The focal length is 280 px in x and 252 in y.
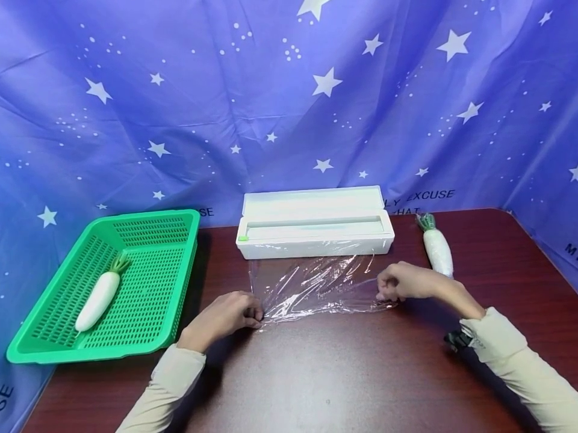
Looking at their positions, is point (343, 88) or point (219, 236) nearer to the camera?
point (343, 88)

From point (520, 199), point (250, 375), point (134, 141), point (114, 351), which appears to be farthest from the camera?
point (520, 199)

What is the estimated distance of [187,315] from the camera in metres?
0.574

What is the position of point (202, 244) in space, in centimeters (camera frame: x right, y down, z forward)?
(-22.1, 8.0, 72.1)

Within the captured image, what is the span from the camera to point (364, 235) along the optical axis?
59.7 centimetres

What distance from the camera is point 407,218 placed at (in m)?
0.725

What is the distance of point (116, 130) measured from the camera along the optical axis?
0.549 meters

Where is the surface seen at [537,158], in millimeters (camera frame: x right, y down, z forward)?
(538, -139, 597)

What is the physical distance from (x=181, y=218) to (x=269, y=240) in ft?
0.766

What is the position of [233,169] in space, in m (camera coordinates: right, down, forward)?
(-0.122, -0.115, 0.620)

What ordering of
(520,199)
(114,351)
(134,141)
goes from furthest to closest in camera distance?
(520,199) > (134,141) > (114,351)

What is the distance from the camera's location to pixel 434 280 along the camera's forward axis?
17.32 inches

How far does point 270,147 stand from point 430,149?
1.064ft

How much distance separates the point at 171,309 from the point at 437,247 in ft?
1.792

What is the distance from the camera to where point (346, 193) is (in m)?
0.682

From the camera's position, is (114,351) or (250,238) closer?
(114,351)

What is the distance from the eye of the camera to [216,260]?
27.09 inches

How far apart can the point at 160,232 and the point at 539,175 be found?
879 millimetres

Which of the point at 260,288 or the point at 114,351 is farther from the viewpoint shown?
the point at 260,288

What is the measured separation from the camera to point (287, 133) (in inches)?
21.24

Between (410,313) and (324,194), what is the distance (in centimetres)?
34.3

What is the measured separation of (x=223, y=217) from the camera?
75.4cm

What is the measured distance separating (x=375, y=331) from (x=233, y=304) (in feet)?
0.883
